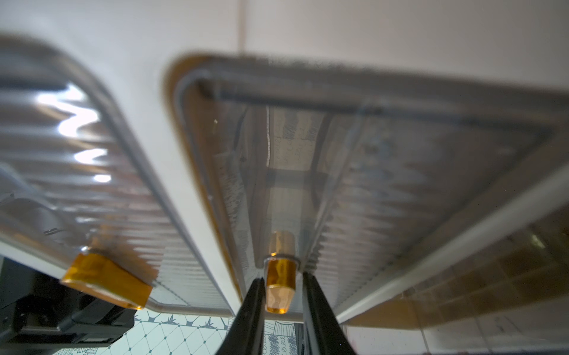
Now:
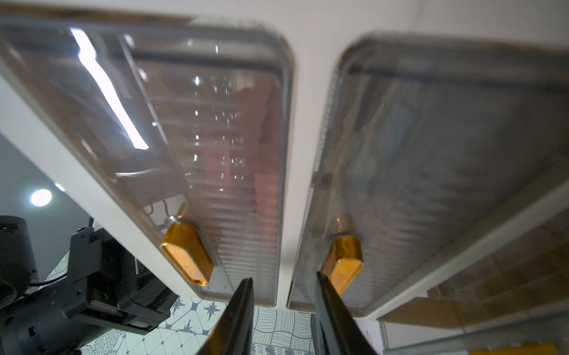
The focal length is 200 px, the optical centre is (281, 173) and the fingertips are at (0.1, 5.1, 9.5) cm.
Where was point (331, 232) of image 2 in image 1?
[268, 252]
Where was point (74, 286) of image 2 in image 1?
[2, 312]
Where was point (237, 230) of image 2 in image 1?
[160, 254]
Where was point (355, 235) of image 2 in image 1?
[290, 257]
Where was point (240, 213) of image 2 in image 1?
[153, 239]
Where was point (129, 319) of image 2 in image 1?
[79, 337]
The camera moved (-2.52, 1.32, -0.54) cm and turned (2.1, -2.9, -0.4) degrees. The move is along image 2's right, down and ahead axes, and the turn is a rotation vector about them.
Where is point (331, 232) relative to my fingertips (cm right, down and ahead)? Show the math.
Same point in image 1: (268, 252)
Lens distortion: small
With the camera's turn undone = (268, 252) rotated by (-2.1, 2.9, 0.4) degrees = (277, 260)
Parallax in x = 277 - 331 = -54 px
Pixels from centre = 277 - 281 = -4 px
Depth = (focal length * move right - pixels from centre * move ahead) / parallax = (200 * (-2.52) - (-4) * (-0.54)) / (-54) = (-504 - 2.16) / (-54) = -506.16 / (-54) = 9.4 cm
Right of the camera ~ 2.4 cm
Down from the camera ~ 2.6 cm
From the fingertips = (right, down, depth) - fingertips = (2.4, 2.6, 9.4) - (0.1, 5.1, 9.5) = (2.3, -2.5, -0.1) cm
Between the fingers? no
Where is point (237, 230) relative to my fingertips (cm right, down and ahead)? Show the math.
Same point in image 1: (160, 254)
Lens distortion: small
With the camera's turn undone = (160, 254) rotated by (-2.1, 2.9, 0.4) degrees = (171, 259)
Parallax in x = 171 - 237 = -66 px
Pixels from centre = 171 - 281 = -110 px
Depth = (focal length * move right - pixels from centre * move ahead) / parallax = (200 * (-2.52) - (-110) * (-0.54)) / (-66) = (-504 - 59.4) / (-66) = -563.4 / (-66) = 8.5 cm
Right of the camera = (x - centre x) * depth / focal length = (237 - 281) * 8.5 / 200 = -1.9 cm
Down from the camera = (y - centre y) * depth / focal length = (230 - 173) * 8.5 / 200 = 2.4 cm
From the fingertips = (right, down, depth) - fingertips = (-1.9, 2.4, 8.5) - (0.1, 5.1, 9.5) = (-2.0, -2.7, -1.0) cm
Between the fingers? no
